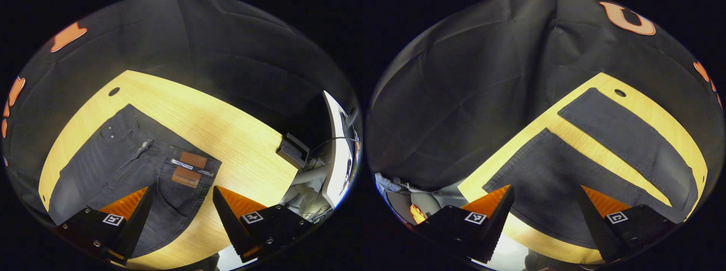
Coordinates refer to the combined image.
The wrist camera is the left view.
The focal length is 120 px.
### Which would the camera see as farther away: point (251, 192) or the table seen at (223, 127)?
the table seen at (223, 127)

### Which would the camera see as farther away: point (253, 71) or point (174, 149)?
point (253, 71)

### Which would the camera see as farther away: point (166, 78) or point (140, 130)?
point (166, 78)

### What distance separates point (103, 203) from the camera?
about 18.3 cm

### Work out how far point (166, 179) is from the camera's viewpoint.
about 19.6 cm

